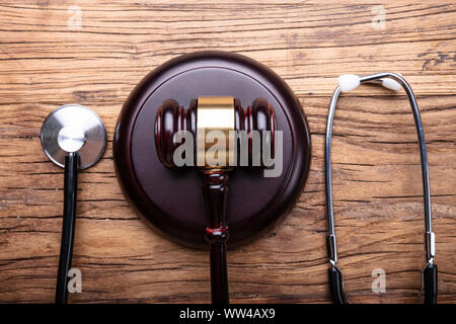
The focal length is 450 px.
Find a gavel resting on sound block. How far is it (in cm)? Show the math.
Location: (218, 161)
Endpoints: (214, 98), (220, 303)
Size in the image = sqrt((220 - 214)^2 + (303 - 98)^2) = 205 px
Real size ≈ 12.7 cm
Depth = focal length * real size / size in the image = 450 * 12.7 / 205 = 27.9 cm
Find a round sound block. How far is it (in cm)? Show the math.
Location: (184, 184)
Endpoints: (124, 190), (300, 105)
Size in the image = sqrt((300 - 124)^2 + (190 - 105)^2) = 195 px
Real size ≈ 13.8 cm
Depth = focal length * real size / size in the image = 450 * 13.8 / 195 = 31.8 cm
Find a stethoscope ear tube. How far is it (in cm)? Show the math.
Location: (426, 185)
Endpoints: (369, 76), (426, 303)
Size in the image = sqrt((426 - 369)^2 + (303 - 76)^2) = 234 px
Real size ≈ 17.1 cm
Depth = focal length * real size / size in the image = 450 * 17.1 / 234 = 32.9 cm
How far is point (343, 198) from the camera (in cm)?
34.4
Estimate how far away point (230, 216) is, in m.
0.310
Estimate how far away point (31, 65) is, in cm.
34.9
